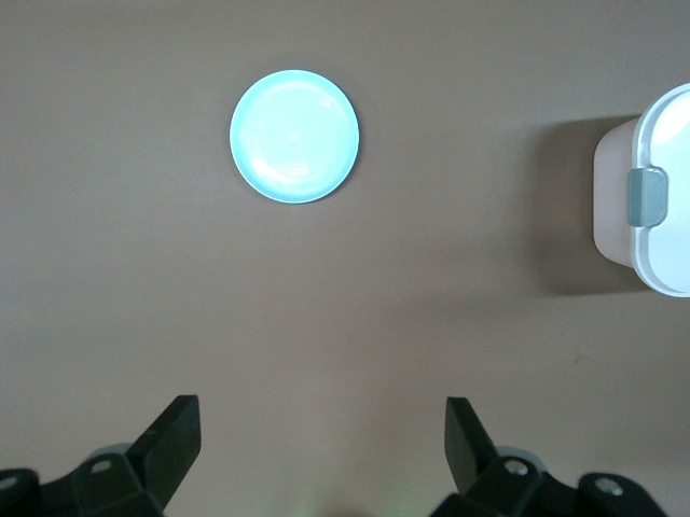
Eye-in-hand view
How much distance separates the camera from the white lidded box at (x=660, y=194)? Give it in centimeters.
45.6 centimeters
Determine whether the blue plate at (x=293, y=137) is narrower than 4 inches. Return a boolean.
false
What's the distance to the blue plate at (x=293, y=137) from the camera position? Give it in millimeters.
608 millimeters
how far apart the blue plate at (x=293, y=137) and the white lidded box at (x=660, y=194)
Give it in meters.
0.463 meters
